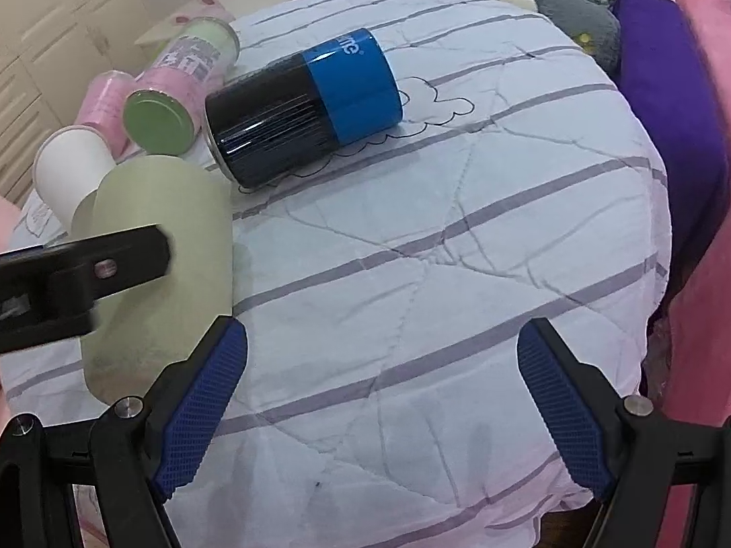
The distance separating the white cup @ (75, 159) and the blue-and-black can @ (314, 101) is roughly 17.4 centimetres.
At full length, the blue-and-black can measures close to 10.8 centimetres.
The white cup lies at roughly 22.7 centimetres from the camera.
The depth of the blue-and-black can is 21.7 centimetres.
